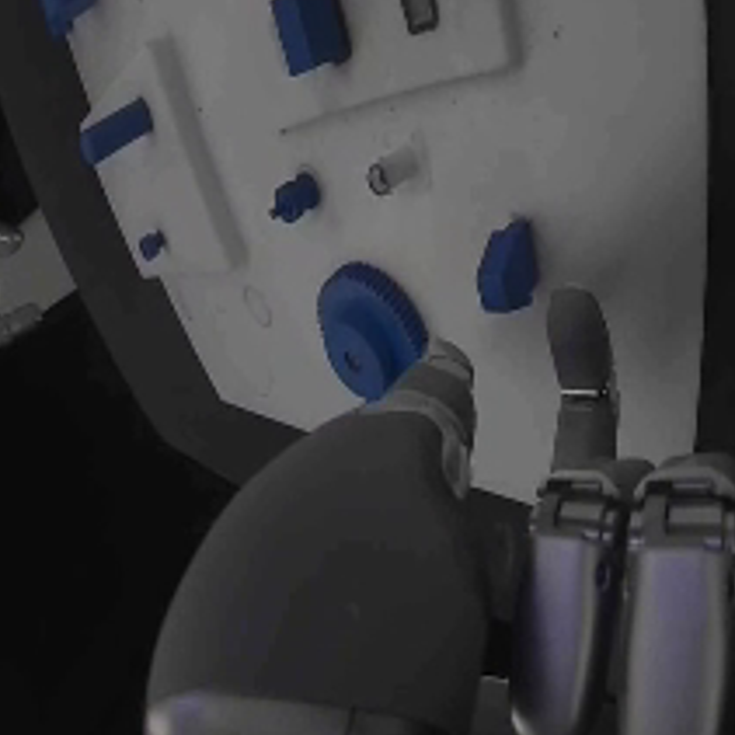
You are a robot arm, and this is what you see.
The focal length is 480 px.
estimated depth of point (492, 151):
0.140 meters
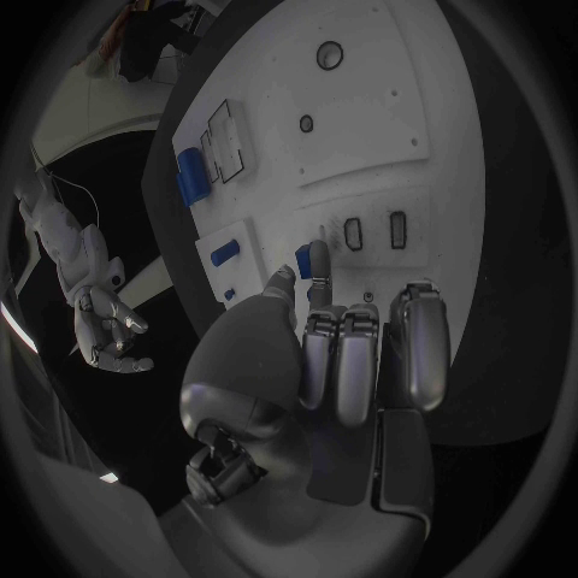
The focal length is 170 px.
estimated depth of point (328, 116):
0.095 meters
